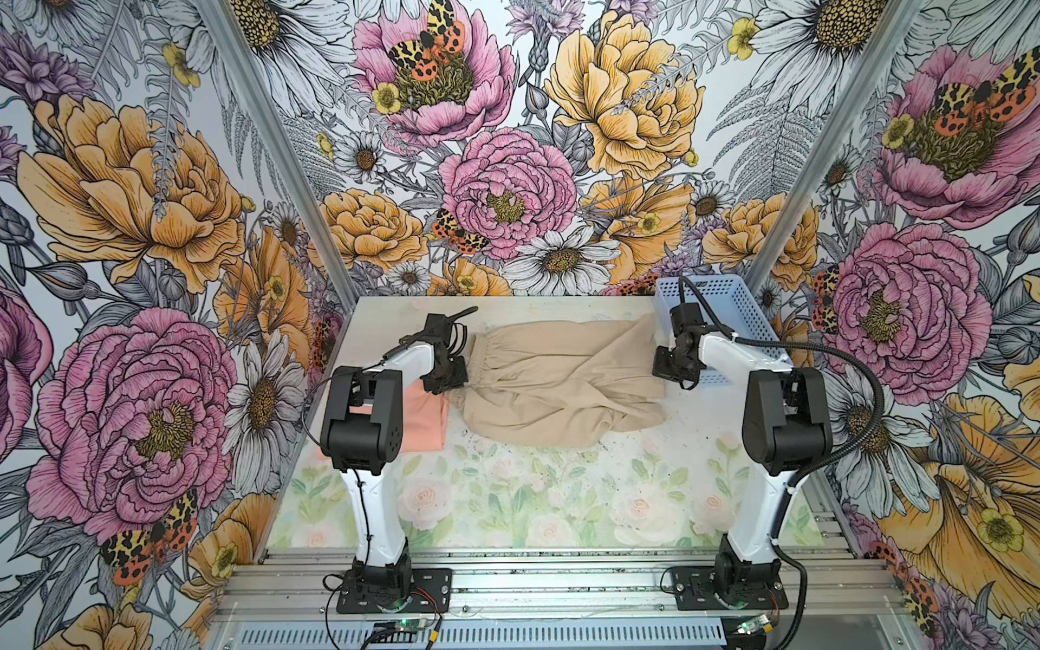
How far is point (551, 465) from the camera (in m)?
0.910
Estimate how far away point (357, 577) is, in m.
0.651
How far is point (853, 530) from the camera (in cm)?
86.2
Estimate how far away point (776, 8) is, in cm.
74.5
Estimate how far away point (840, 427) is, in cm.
89.9
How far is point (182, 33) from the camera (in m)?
0.666
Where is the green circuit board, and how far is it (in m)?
(409, 624), 0.721 m
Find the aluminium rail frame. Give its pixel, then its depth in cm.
(261, 583), 80.7 cm
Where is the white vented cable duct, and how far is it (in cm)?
(483, 635), 71.8 cm
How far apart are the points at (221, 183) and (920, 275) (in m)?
1.254
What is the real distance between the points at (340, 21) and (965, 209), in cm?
110.0
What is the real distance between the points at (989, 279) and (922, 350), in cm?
15.1
